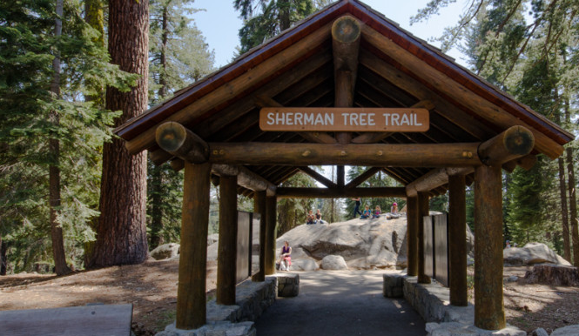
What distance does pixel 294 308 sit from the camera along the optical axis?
9.42 metres

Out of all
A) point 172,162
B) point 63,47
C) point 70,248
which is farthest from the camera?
point 70,248

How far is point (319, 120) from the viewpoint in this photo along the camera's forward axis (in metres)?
5.43

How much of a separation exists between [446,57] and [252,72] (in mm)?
2331

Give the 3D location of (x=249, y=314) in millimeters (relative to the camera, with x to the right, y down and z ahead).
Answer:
(-656, 2518, 7804)

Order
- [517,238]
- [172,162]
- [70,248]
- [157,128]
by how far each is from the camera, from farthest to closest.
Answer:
[517,238], [70,248], [172,162], [157,128]

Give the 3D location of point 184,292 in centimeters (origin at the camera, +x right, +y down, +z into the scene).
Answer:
(-126, 151, 562)

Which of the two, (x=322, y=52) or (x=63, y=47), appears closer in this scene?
(x=322, y=52)

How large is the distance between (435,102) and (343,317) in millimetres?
4770

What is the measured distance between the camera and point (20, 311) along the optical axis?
422 cm

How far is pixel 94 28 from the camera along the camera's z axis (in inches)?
482

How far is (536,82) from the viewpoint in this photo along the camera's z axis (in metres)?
11.6

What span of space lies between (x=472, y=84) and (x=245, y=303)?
5.00m

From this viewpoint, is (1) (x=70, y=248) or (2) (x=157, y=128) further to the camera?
(1) (x=70, y=248)

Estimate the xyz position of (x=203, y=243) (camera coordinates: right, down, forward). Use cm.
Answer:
(-105, 93, 570)

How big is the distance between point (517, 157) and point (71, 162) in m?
10.2

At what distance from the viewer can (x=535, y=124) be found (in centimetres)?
490

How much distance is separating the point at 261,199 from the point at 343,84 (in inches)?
212

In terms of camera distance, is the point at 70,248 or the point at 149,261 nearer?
the point at 149,261

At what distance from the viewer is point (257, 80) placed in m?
5.34

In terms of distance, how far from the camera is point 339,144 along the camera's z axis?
554cm

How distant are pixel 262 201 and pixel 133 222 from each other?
10.8ft

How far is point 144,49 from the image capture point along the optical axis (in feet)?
38.4
